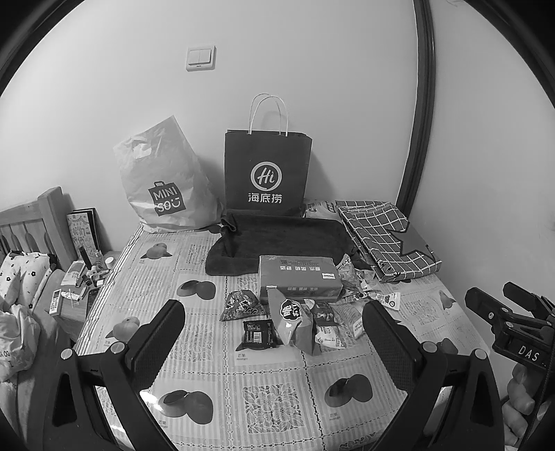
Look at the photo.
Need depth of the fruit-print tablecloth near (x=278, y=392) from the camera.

approx. 25.6 centimetres

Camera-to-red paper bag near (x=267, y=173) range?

approx. 56.2 centimetres

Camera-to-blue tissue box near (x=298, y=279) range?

approx. 38.5 centimetres

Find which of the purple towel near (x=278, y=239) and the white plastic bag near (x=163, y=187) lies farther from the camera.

the purple towel

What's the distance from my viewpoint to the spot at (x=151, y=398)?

approx. 21.0 centimetres

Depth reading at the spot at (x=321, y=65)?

approx. 49.3 centimetres

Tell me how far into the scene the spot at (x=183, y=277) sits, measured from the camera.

approx. 43.6 centimetres

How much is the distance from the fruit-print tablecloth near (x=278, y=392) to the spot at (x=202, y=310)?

approx. 20.3 centimetres

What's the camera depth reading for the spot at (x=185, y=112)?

approx. 52.8 centimetres

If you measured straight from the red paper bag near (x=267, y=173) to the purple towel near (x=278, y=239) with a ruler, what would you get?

approx. 18.3 centimetres

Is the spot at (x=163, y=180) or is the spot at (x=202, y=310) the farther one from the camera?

the spot at (x=163, y=180)

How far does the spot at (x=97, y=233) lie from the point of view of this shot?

approx. 67.1 centimetres

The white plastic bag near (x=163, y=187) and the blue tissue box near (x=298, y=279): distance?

approx. 40.6 centimetres

